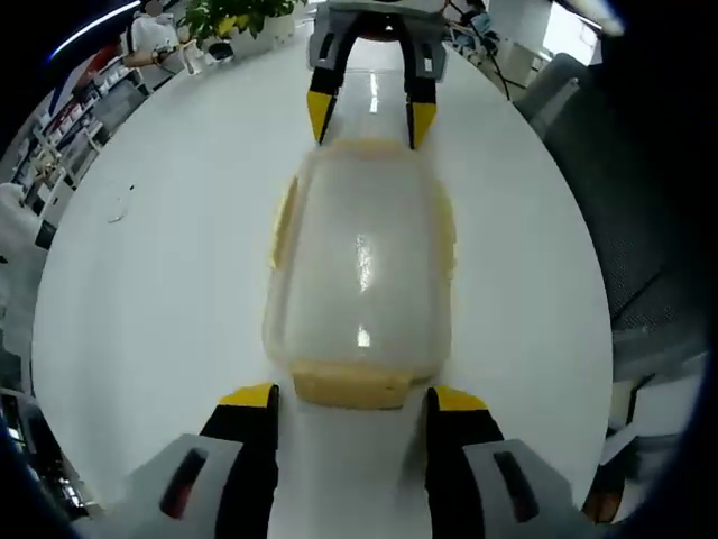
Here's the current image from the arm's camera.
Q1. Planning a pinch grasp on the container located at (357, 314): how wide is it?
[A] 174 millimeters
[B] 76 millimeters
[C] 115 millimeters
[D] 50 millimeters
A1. [C]

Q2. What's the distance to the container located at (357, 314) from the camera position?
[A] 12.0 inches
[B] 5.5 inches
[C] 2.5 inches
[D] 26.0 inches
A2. [B]

